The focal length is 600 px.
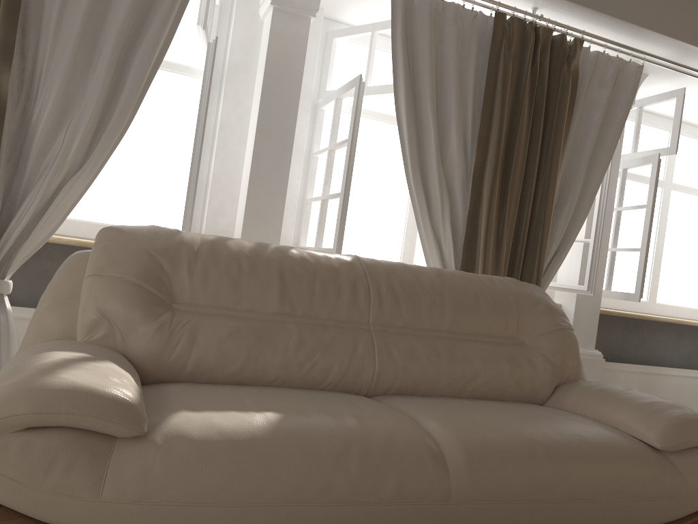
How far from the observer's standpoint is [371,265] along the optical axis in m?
2.18

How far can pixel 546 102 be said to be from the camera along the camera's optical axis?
3.14m

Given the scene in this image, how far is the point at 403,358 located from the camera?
1.99 meters

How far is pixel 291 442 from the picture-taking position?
1.36 meters

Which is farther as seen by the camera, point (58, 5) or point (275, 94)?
point (275, 94)

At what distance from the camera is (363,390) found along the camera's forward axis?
6.44 ft

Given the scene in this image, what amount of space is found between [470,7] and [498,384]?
209cm

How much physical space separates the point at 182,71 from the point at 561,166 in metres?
2.12

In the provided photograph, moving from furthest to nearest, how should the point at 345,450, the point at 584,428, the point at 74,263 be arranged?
1. the point at 74,263
2. the point at 584,428
3. the point at 345,450

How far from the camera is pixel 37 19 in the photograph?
92.6 inches

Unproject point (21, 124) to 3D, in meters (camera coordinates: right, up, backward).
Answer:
(-1.30, 0.54, -2.39)

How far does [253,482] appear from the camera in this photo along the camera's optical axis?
1.28 m

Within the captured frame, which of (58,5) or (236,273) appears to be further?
(58,5)

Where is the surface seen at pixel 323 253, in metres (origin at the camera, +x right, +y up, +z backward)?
(-0.09, 0.03, -2.16)

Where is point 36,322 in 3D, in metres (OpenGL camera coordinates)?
(-0.91, -0.18, -1.76)

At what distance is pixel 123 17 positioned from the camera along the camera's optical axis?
242 centimetres

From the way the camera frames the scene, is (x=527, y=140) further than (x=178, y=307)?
Yes

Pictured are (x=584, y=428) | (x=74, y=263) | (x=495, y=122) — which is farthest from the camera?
(x=495, y=122)

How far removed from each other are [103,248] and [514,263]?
2052 millimetres

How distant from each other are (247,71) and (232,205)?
75 cm

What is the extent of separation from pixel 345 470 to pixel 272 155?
1.99 metres

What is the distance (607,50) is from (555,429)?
8.63 ft

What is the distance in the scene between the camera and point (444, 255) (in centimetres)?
302
